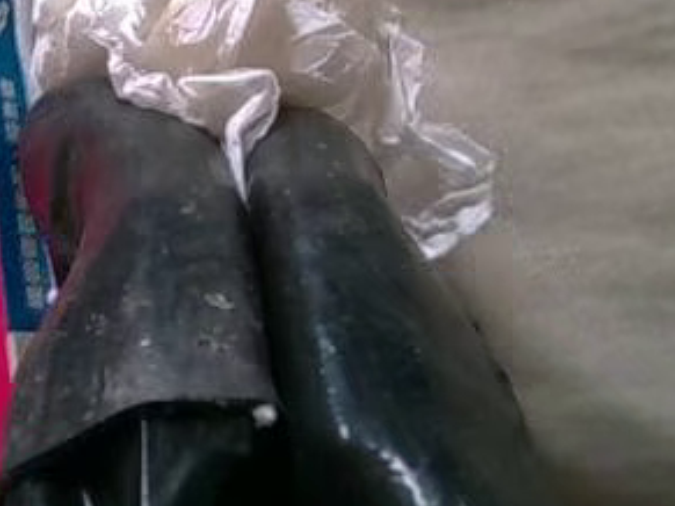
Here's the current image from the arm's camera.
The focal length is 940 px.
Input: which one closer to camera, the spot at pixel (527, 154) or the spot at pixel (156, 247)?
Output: spot at pixel (156, 247)
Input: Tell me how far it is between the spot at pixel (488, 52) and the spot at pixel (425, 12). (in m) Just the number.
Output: 0.009
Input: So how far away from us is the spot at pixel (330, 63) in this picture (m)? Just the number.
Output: 0.101
